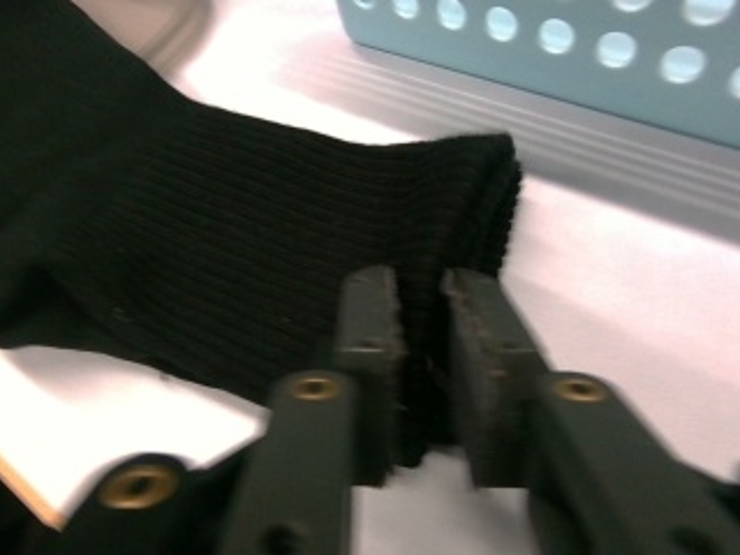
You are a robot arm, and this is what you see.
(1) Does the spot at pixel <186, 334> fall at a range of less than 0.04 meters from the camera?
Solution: No
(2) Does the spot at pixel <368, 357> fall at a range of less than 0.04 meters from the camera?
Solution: No
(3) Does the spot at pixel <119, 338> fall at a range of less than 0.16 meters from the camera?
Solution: Yes
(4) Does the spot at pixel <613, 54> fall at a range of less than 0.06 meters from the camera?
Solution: No
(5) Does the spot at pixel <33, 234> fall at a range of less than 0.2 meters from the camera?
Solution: Yes
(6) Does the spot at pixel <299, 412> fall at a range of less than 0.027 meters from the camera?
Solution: No
